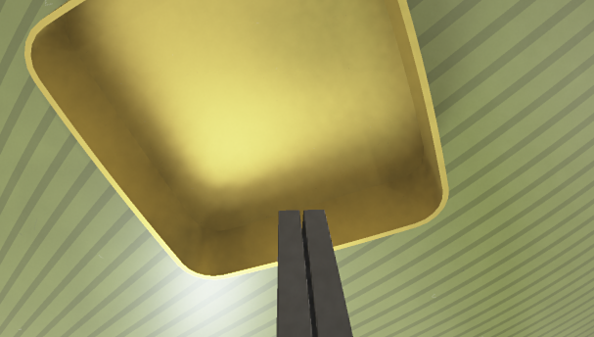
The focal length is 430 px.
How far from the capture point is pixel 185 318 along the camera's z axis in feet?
0.75

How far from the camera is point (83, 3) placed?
0.386 ft

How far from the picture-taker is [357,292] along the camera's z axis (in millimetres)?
217

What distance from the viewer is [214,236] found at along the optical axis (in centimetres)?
17.8

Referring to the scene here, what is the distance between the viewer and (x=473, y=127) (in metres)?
0.16

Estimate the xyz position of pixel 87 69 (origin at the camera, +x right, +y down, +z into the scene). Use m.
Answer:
(-0.071, -0.035, 0.132)

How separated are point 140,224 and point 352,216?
0.307 feet

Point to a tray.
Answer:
(248, 99)

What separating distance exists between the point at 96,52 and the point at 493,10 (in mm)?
133

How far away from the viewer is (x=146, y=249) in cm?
19.2

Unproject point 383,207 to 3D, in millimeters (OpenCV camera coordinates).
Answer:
(32, 14, 158)

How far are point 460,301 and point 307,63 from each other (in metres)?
0.17

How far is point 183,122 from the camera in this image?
0.15 m

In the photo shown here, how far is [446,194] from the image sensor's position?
13.9cm
